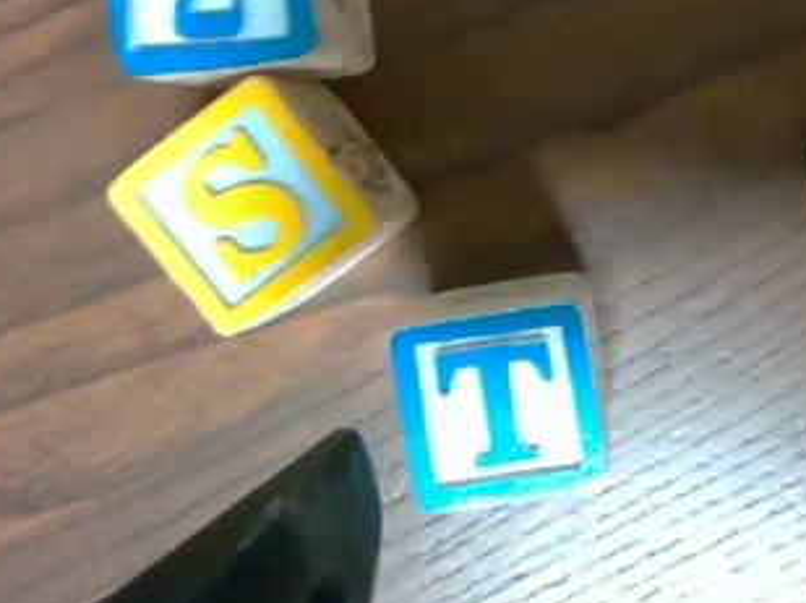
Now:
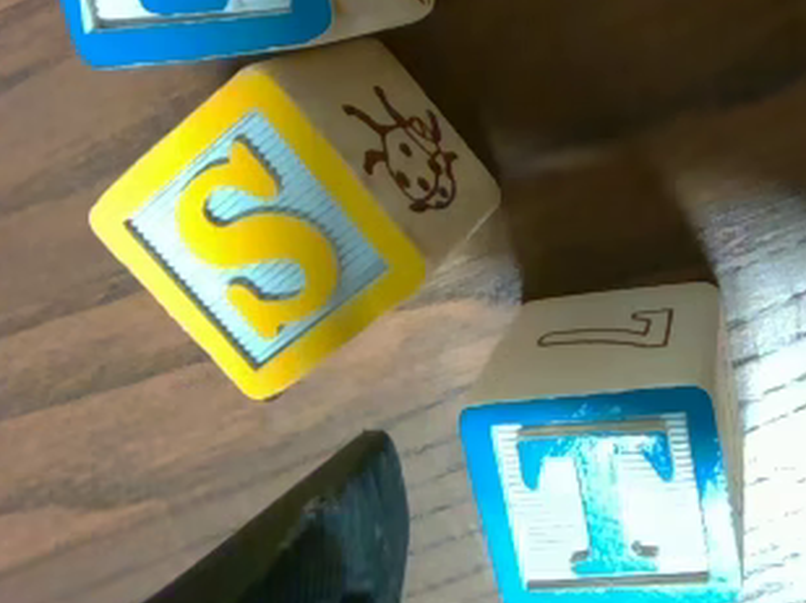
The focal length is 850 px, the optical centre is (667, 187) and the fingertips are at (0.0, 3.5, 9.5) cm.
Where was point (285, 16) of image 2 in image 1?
[283, 40]
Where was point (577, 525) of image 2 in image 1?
[481, 429]
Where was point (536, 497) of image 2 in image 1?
[448, 405]
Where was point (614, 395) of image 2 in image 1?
[509, 314]
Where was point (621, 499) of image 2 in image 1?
[515, 403]
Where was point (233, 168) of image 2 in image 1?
[231, 150]
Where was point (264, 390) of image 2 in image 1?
[235, 325]
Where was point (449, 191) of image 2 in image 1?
[387, 185]
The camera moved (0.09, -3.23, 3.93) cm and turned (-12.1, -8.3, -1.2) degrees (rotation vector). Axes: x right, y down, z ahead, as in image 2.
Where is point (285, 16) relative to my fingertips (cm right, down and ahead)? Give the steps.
Same point in image 1: (283, 40)
Lens distortion: small
Corrected for the turn = (283, 40) rotated by (12.1, 8.3, 1.2) degrees = (410, -149)
Parallax in y = -149 − 16 = -165 px
Pixels from centre = -149 − 187 = -336 px
Depth = (focal length × move down − pixels from centre × move ahead) / parallax = (850 × (-3.23) − (-336) × 3.93) / (-165) = (-2745.5 − (-1320.48)) / (-165) = -1425.02 / (-165) = 8.6 cm
Right of the camera = (x − centre x) × depth / focal length = (285 − 667) × 8.6 / 850 = -3.9 cm
Down from the camera = (y − centre y) × depth / focal length = (16 − 187) × 8.6 / 850 = -1.7 cm
Offset = (right, down, depth) − fingertips = (-3.9, -1.7, 8.6) − (0.0, 3.5, 9.5) = (-3.9, -5.2, -0.9) cm
Would closing now pinch that exact spot? no
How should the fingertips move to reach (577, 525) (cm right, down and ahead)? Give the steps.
Same point in image 1: (481, 429)
Lens distortion: small
Corrected for the turn = (481, 429) rotated by (12.1, 8.3, 1.2) degrees = (609, 238)
Parallax in y = 238 − 525 = -287 px
Pixels from centre = 238 − 187 = 51 px
Depth = (focal length × move down − pixels from centre × move ahead) / parallax = (850 × (-3.23) − 51 × 3.93) / (-287) = (-2745.5 − 200.43) / (-287) = -2945.93 / (-287) = 10.3 cm
Right of the camera = (x − centre x) × depth / focal length = (577 − 667) × 10.3 / 850 = -1.1 cm
Down from the camera = (y − centre y) × depth / focal length = (525 − 187) × 10.3 / 850 = 4.1 cm
Offset = (right, down, depth) − fingertips = (-1.1, 4.1, 10.3) − (0.0, 3.5, 9.5) = (-1.1, 0.6, 0.8) cm
Would closing now pinch that exact spot? yes
